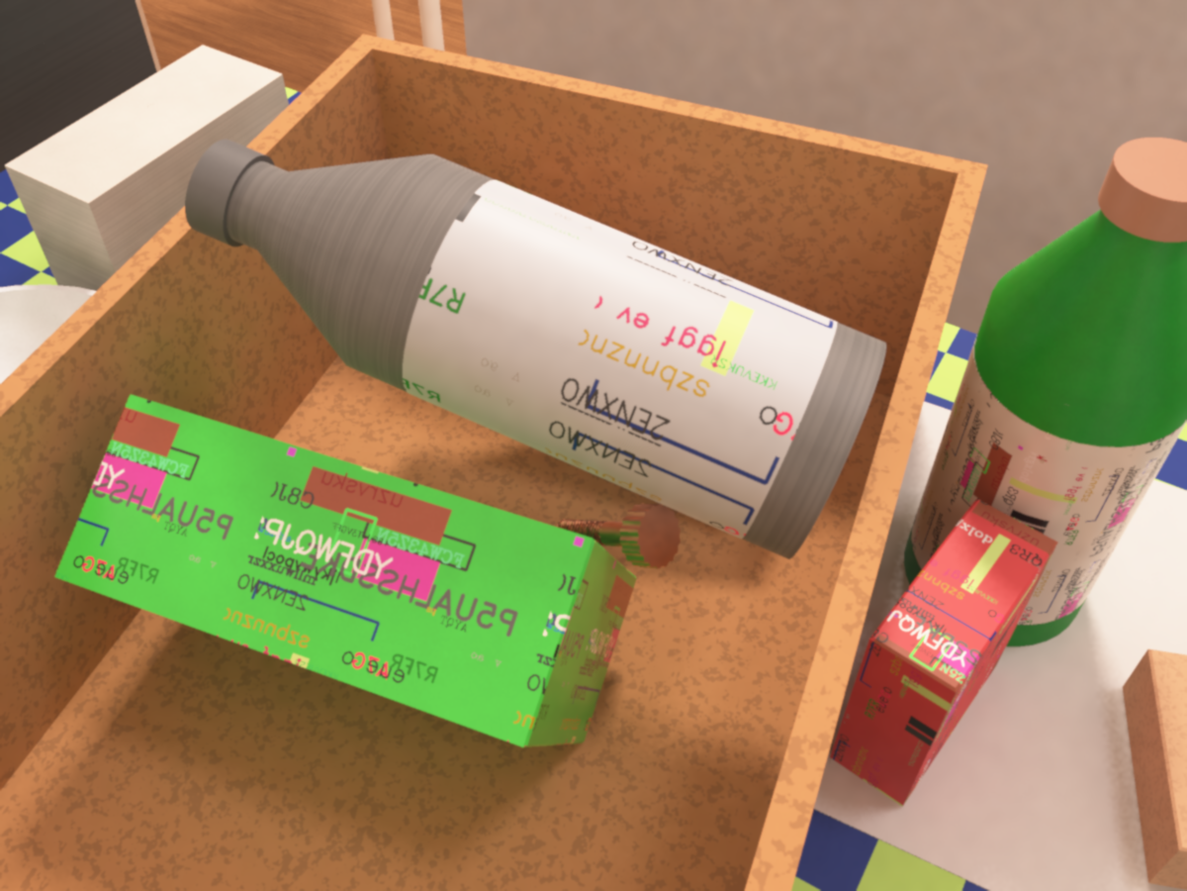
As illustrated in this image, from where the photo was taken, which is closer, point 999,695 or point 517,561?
point 517,561

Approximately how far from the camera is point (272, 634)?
334 millimetres

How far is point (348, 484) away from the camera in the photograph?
34.0cm

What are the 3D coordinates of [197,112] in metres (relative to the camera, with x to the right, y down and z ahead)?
(-0.182, -0.153, 0.528)

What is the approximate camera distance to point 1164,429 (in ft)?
1.118

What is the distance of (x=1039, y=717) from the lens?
0.405 meters

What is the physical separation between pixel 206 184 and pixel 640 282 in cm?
13.5

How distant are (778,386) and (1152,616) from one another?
220 mm

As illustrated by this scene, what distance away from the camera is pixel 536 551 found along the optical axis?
325 mm

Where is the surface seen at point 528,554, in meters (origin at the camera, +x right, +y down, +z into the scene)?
(-0.018, 0.031, 0.326)

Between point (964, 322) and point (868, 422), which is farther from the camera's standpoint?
point (964, 322)

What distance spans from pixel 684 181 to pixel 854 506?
0.149 metres

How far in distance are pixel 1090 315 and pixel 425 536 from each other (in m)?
0.199

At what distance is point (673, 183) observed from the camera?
469mm

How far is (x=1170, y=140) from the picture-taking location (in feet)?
1.045

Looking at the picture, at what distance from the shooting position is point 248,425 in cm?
46.7
